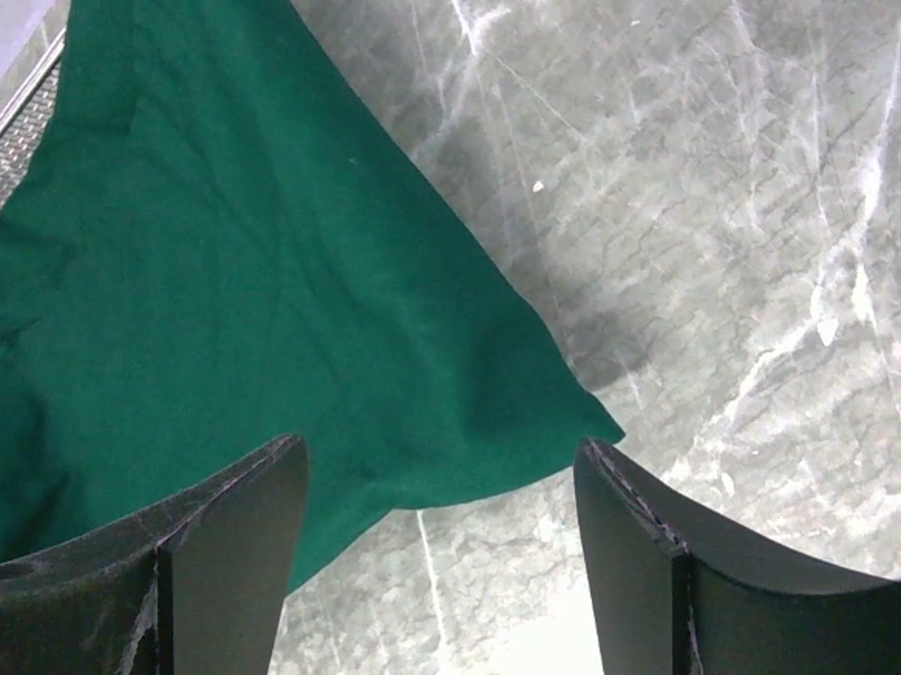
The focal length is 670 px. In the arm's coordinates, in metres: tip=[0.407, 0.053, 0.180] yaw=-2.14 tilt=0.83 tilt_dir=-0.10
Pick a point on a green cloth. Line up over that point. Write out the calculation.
Green cloth: pixel (224, 289)
Spot straight below the gripper: (622, 358)
Error right in the image ≈ -0.196 m
Error up in the image ≈ 0.029 m
Image right, in the arm's axes = (cos(yaw), sin(yaw)) = (cos(-2.14), sin(-2.14)) = (-0.539, -0.842)
Image up, in the arm's axes = (-sin(yaw), cos(yaw)) = (0.842, -0.539)
Move = error right · image right + error up · image up = -0.196 · (-0.539, -0.842) + 0.029 · (0.842, -0.539) = (0.130, 0.149) m
Target = tip + move = (0.407, 0.053) + (0.130, 0.149) = (0.537, 0.202) m
Length of the move = √(0.130² + 0.149²) = 0.198 m
Lined up already (within 0.02 m)? 0.198 ≥ 0.02, so no
